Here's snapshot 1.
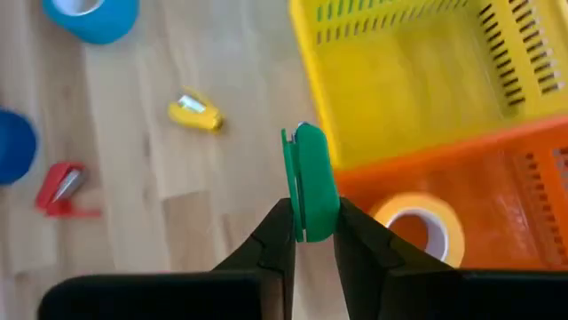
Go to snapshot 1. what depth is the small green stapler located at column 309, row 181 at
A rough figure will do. 9 cm.
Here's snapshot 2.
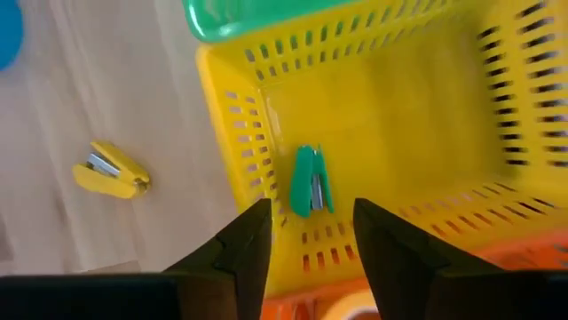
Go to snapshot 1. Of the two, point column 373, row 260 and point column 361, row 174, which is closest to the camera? Point column 373, row 260.
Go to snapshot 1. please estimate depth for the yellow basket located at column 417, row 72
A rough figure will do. 22 cm.
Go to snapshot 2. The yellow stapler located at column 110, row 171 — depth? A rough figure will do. 17 cm.
